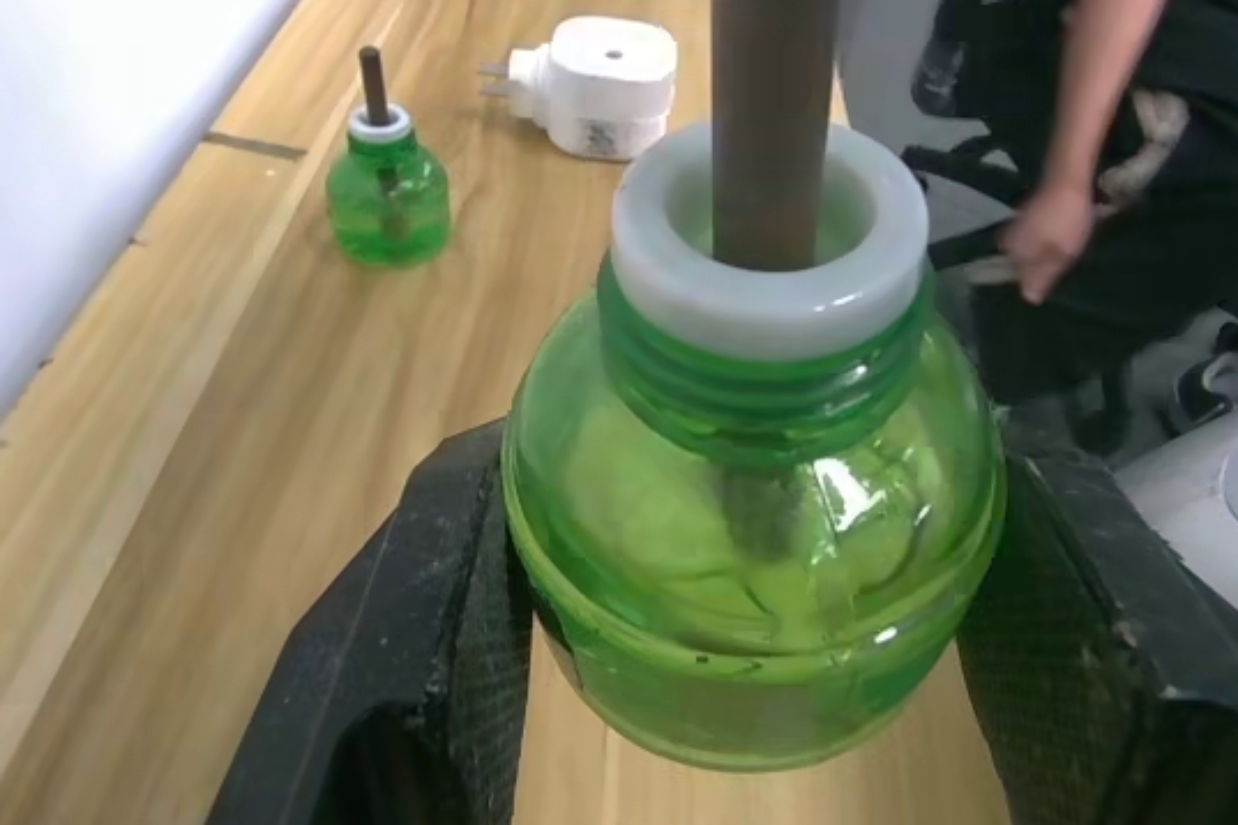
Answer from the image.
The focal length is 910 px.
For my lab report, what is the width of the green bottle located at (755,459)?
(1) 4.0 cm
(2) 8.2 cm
(1)
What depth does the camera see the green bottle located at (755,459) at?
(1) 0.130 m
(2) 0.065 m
(2)
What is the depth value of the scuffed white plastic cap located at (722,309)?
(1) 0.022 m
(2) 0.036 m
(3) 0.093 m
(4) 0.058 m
(4)
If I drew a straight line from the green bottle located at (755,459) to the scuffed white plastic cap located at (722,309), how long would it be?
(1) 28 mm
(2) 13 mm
(2)
